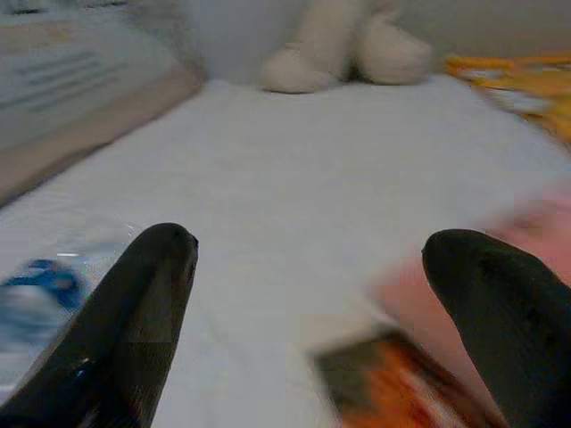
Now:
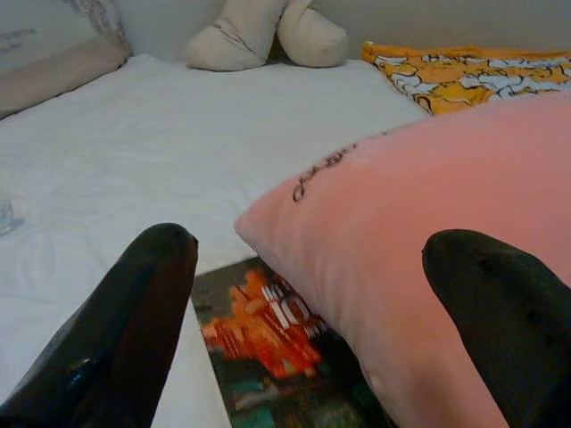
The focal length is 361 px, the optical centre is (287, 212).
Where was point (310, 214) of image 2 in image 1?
hidden
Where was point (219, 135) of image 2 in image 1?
[309, 166]
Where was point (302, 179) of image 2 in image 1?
hidden
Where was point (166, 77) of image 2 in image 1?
[243, 102]
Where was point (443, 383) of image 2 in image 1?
out of view
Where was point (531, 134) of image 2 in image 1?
out of view
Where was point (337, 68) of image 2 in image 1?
[421, 85]
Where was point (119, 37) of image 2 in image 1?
[196, 63]
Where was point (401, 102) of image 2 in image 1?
[506, 122]
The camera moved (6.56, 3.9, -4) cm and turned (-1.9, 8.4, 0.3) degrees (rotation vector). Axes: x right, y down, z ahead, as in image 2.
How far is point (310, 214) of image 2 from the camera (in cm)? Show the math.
Same point in image 1: hidden, so can't triangulate
Estimated depth ~ 22.3 cm
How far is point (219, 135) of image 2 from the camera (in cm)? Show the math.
Same point in image 1: (309, 166)
Lens distortion: small
With the camera's turn undone = (309, 166) rotated by (1.9, -8.4, -0.3) degrees = (256, 154)
Shift in x = 256 - 219 = 37 px
Pixels from centre = 256 - 287 = -31 px
Depth = (focal length * move right - pixels from centre * move ahead) / shift = (361 * 6.56 - (-31) * (-4)) / 37 = (2368.16 - 124) / 37 = 2244.16 / 37 = 60.7 cm
